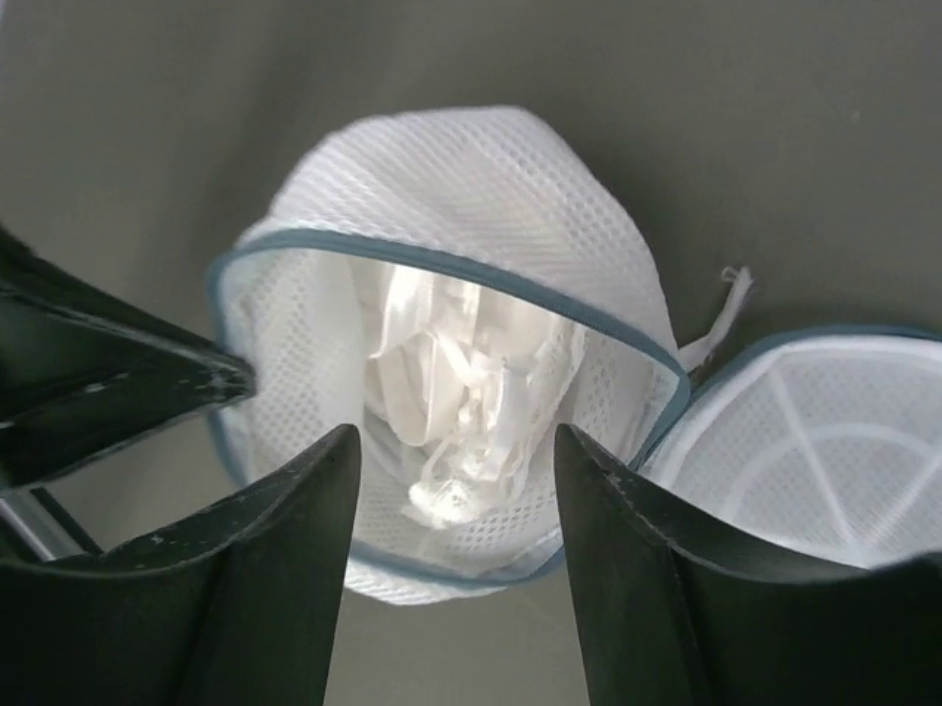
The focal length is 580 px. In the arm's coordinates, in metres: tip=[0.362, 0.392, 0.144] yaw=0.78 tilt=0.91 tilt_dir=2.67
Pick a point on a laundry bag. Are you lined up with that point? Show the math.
Laundry bag: pixel (439, 290)
Where the gripper would land, going straight down: (515, 413)
Gap right in the image ≈ -0.029 m
Gap up in the image ≈ 0.043 m
Image right, in the arm's axes = (cos(yaw), sin(yaw)) = (cos(0.78), sin(0.78)) = (0.711, 0.703)
Image up, in the arm's axes = (-sin(yaw), cos(yaw)) = (-0.703, 0.711)
Move = gap right * image right + gap up * image up = -0.029 * (0.711, 0.703) + 0.043 * (-0.703, 0.711) = (-0.051, 0.010) m
Goal = tip + move = (0.362, 0.392) + (-0.051, 0.010) = (0.311, 0.402) m
Distance to move = sqrt((-0.051)^2 + 0.010^2) = 0.052 m
Lined up (within 0.02 m)? 0.052 >= 0.02, so no
